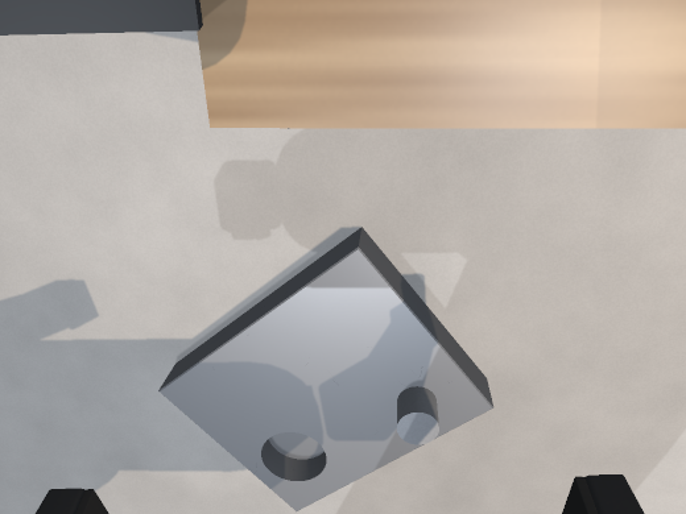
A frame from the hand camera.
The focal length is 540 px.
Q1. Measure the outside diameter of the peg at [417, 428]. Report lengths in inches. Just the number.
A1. 0.6

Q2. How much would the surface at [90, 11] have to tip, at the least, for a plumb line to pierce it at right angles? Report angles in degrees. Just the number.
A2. 21

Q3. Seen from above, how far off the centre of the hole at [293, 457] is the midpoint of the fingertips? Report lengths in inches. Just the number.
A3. 3.0

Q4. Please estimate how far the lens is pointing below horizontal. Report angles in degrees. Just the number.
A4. 66

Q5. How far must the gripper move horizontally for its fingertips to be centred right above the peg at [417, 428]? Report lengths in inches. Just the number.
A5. 1.8

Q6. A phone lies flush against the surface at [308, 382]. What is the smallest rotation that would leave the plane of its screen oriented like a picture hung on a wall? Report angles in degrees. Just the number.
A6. 90

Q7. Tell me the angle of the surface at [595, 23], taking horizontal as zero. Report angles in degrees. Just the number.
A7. 0

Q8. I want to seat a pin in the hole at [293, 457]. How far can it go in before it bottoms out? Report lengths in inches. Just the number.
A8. 0.5

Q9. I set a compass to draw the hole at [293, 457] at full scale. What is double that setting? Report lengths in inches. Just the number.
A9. 1.1

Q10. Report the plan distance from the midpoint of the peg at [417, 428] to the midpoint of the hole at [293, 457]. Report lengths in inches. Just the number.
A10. 2.2

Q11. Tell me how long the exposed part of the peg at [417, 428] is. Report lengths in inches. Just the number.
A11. 0.6

